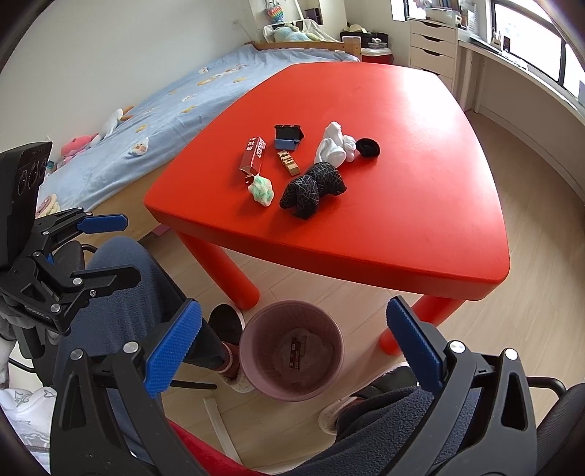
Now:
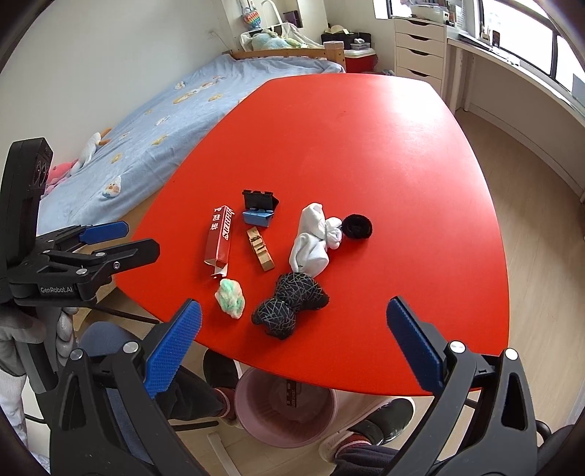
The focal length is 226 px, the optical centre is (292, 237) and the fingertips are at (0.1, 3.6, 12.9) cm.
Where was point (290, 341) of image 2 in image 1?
[313, 220]
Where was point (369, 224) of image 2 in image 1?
[378, 146]
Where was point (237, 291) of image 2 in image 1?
[268, 185]
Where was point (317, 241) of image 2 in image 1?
[337, 146]
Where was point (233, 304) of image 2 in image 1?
[264, 192]
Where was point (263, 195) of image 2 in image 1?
[292, 128]
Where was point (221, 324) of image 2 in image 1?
[251, 213]
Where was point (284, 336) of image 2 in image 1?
[308, 214]
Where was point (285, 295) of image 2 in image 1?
[312, 172]
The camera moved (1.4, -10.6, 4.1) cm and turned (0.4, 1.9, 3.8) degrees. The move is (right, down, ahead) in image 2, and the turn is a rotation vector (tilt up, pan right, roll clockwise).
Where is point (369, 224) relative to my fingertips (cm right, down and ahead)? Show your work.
Same point in image 1: (378, 146)
Lens distortion: too large to triangulate
Depth by eye: about 21.4 cm
Right of the camera: about 7.7 cm
Down from the camera: about -1.3 cm
Offset = (right, down, depth) - fingertips = (7.7, -1.3, 21.4) - (0.1, 3.6, 12.9) = (7.6, -4.9, 8.5) cm
Would the fingertips close on that exact spot? no
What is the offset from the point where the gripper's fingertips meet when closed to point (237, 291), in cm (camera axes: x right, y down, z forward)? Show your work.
Same point in image 1: (268, 185)
Lens distortion: small
Corrected for the turn = (268, 185) rotated by (-0.4, -1.9, -3.8) degrees = (257, 188)
Parallax in y = 188 - 291 = -103 px
Pixels from centre = 188 - 237 = -49 px
Depth = (focal length * move down - pixels from centre * move ahead) / parallax = (226 * (-10.6) - (-49) * 4.1) / (-103) = (-2395.6 - (-200.9)) / (-103) = -2194.7 / (-103) = 21.3 cm
Right of the camera: about -5.4 cm
Down from the camera: about 5.4 cm
Offset = (right, down, depth) - fingertips = (-5.4, 5.4, 21.3) - (0.1, 3.6, 12.9) = (-5.5, 1.8, 8.4) cm
Would the fingertips close on that exact spot? no
